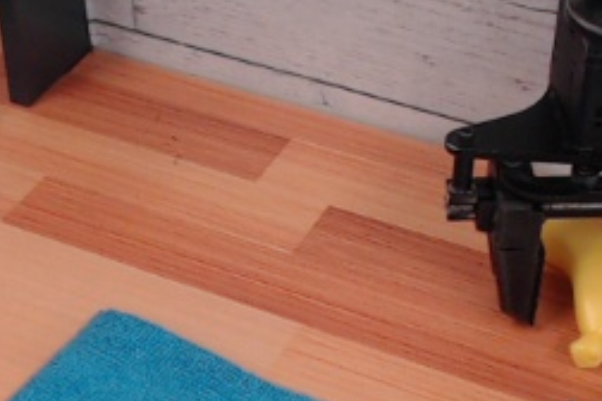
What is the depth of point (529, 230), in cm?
45.5
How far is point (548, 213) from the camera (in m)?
0.455
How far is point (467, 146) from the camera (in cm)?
44.3
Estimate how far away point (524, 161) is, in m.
0.457
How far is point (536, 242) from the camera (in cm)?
45.8
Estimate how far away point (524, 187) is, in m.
0.452
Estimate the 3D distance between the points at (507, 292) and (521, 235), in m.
0.024
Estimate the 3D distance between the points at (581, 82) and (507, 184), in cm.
4.0
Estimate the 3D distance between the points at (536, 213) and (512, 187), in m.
0.011
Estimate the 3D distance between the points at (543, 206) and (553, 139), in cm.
2.1
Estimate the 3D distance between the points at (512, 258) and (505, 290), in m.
0.014
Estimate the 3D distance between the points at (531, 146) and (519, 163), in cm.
1.3
